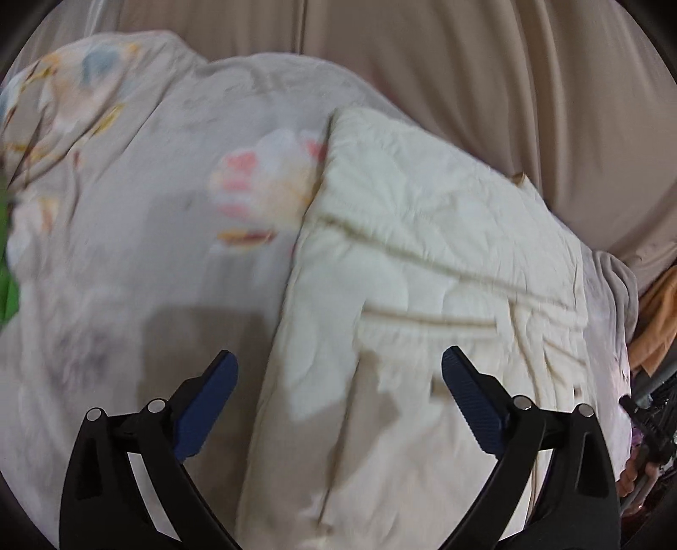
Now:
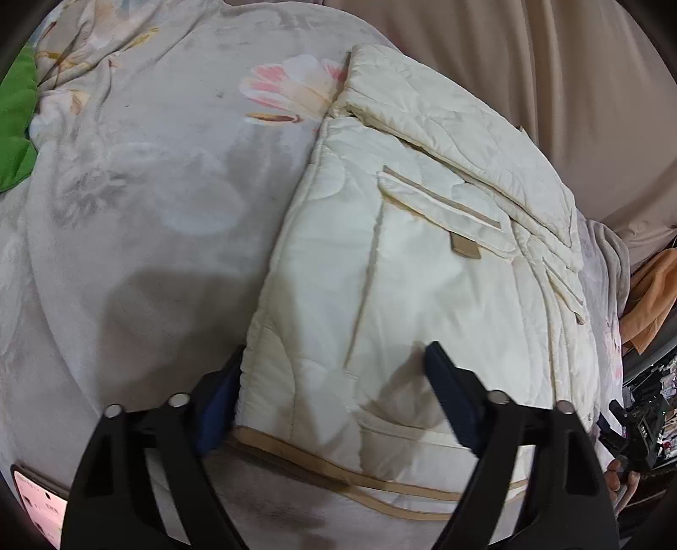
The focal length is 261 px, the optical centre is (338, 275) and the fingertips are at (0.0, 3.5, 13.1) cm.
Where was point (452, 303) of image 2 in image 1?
[425, 455]
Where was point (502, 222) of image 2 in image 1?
[499, 318]
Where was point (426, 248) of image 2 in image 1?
[403, 404]
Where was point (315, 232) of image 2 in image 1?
[284, 434]
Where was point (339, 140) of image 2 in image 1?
[313, 279]
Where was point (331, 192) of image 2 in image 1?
[302, 370]
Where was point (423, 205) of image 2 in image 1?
[404, 353]
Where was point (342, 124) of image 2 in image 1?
[319, 246]
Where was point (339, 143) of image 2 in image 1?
[313, 284]
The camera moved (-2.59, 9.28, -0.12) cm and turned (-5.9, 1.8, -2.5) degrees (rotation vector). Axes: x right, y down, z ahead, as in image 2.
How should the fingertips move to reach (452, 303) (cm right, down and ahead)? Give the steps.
Match in image 1: (425, 455)
Lens distortion: too large to triangulate
Estimated depth ≈ 15.6 cm
Right of the camera ≈ 7.4 cm
Down from the camera ≈ 1.8 cm
From the fingertips = (right, down, depth) − fingertips = (7.4, 1.8, 15.6) − (0.0, 3.5, 13.1) = (7.4, -1.7, 2.5) cm
Between the fingers? no
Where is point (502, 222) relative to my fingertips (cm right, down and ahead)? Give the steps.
Match in image 1: (499, 318)
Lens distortion: too large to triangulate
Estimated depth ≈ 25.0 cm
Right of the camera ≈ 18.8 cm
Down from the camera ≈ -6.1 cm
From the fingertips = (right, down, depth) − fingertips = (18.8, -6.1, 25.0) − (0.0, 3.5, 13.1) = (18.8, -9.6, 11.9) cm
Between the fingers? no
